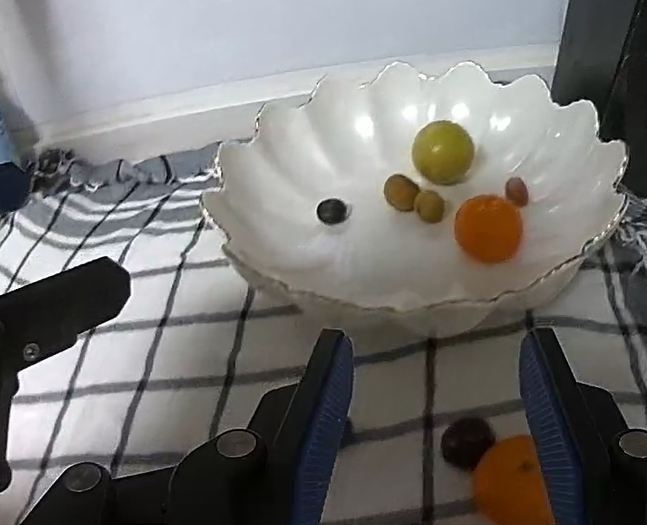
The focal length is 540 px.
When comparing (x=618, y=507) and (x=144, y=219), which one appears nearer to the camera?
(x=618, y=507)

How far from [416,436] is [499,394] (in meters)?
0.051

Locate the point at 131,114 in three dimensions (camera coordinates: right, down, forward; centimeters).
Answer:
(-21.0, -14.9, 53.1)

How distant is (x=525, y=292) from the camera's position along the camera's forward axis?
249 millimetres

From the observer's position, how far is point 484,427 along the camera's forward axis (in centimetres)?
24.1

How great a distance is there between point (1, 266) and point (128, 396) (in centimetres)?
24.5

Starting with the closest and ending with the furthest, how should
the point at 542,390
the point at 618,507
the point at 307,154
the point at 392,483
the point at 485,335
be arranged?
the point at 618,507
the point at 542,390
the point at 392,483
the point at 485,335
the point at 307,154

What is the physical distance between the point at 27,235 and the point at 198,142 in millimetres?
205

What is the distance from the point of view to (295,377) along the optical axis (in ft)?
1.024

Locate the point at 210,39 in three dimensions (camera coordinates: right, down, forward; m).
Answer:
(-0.116, -0.209, 0.478)

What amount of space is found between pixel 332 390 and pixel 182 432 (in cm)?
22.2

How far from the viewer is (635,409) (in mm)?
243

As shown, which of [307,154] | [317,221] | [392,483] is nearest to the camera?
[392,483]

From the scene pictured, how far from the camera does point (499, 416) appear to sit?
26.5cm

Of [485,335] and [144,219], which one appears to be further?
[144,219]

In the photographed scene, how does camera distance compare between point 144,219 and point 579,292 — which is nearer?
point 579,292

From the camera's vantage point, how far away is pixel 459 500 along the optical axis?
237 millimetres

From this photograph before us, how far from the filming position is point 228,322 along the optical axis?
0.355 m

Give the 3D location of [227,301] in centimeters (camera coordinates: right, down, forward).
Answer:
(-6.7, 2.8, 36.9)

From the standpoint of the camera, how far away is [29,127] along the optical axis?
1.779ft

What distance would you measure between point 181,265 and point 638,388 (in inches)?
12.91

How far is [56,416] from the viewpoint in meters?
0.318

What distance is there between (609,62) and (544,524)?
1.002 ft
